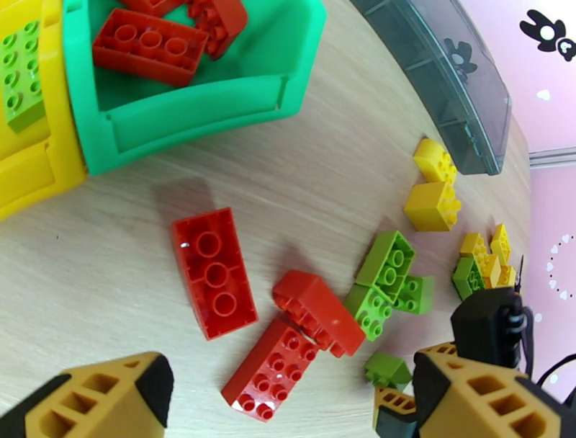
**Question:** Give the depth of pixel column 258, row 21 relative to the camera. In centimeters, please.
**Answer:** Looks like 14.7 centimeters.

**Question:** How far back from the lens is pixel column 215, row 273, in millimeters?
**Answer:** Approximately 155 millimeters.

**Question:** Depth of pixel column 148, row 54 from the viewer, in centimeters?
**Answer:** It's about 12.9 centimeters away.

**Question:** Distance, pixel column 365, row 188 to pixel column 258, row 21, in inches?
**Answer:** Around 5.9 inches.

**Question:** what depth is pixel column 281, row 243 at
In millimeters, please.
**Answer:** 195 millimeters.

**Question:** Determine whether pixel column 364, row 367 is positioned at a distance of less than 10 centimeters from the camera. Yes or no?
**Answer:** no

